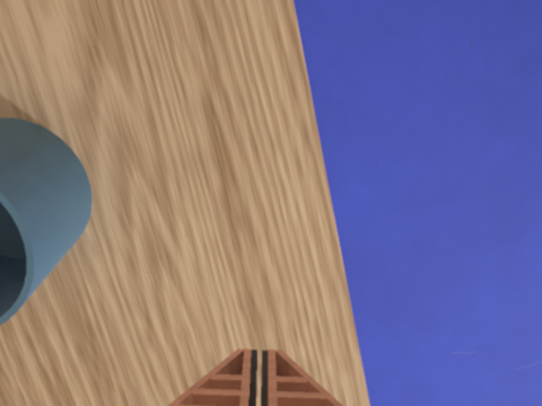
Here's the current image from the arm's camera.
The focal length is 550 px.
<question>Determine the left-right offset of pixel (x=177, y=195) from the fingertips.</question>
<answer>left by 4.5 cm</answer>
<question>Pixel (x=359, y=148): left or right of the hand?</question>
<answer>right</answer>
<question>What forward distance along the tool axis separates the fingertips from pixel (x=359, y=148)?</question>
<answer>15.9 cm</answer>
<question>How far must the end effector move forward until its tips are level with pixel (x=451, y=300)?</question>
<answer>15.8 cm</answer>
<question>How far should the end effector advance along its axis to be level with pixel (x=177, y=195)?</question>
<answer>15.9 cm</answer>
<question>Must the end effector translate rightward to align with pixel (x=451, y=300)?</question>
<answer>yes</answer>
